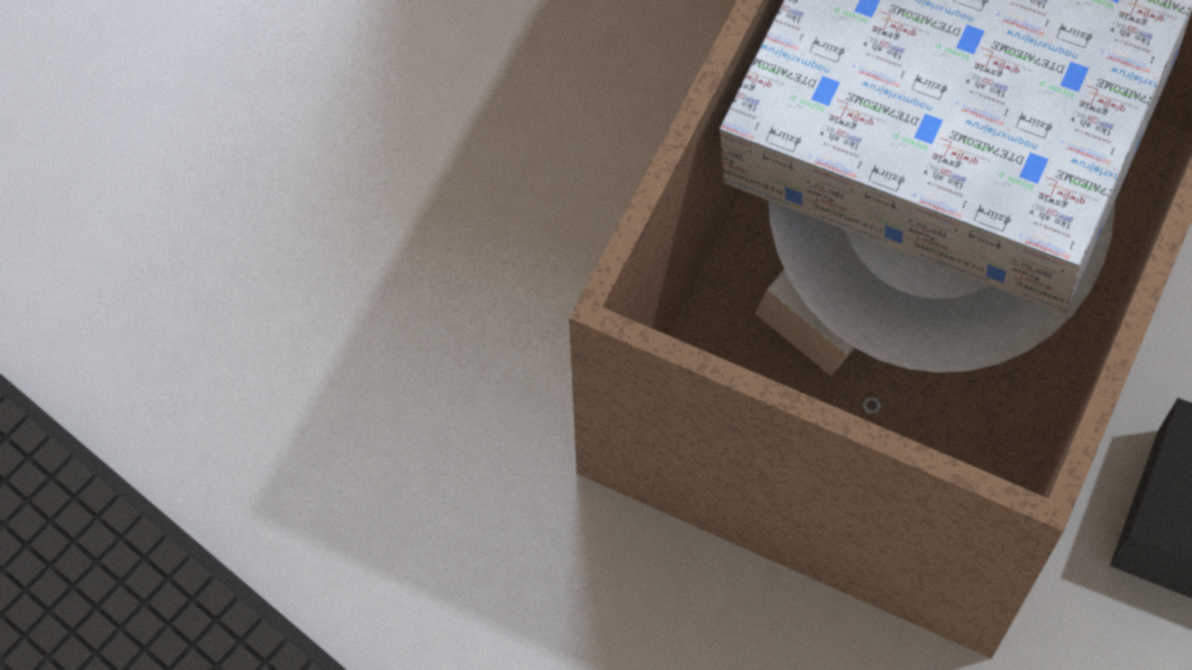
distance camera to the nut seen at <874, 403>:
4.3 ft
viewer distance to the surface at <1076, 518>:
4.2 ft
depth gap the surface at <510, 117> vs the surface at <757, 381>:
1.0 ft
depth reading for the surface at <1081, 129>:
3.7 ft
